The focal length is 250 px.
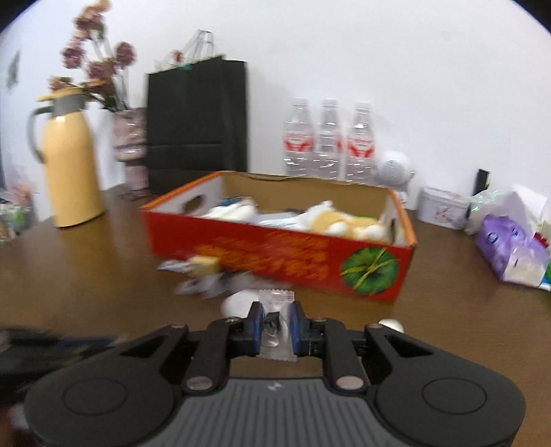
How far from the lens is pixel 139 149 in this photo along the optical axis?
590 mm

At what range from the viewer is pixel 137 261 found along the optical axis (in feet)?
1.082

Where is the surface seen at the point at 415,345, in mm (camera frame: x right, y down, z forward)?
(47, 32, 71)

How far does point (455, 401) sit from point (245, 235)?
247 mm

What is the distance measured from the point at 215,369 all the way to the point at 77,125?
59.3cm

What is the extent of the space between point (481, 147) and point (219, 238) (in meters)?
0.591

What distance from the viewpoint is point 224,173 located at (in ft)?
1.618

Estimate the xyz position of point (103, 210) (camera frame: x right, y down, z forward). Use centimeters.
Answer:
(-40.8, -8.8, 51.1)

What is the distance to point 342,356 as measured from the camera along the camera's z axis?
0.229 feet

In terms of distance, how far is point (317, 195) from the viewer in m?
0.457

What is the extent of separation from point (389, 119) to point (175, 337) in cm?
57.5

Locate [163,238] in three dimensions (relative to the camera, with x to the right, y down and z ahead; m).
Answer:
(-0.147, -0.012, 0.318)

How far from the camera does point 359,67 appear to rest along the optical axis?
0.435 metres

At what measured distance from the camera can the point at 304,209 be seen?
0.475 m

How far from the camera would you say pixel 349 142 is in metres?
0.479

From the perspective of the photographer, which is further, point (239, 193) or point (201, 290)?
point (239, 193)

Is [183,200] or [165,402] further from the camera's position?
[183,200]

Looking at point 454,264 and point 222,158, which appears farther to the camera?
point 222,158

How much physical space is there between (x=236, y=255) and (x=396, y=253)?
0.172 meters

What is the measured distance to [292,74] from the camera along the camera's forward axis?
49.0 cm

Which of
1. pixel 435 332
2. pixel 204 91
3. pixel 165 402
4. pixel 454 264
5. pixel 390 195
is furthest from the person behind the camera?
pixel 204 91

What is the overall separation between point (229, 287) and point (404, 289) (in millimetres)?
205

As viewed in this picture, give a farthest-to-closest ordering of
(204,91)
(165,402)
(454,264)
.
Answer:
(204,91) > (454,264) > (165,402)
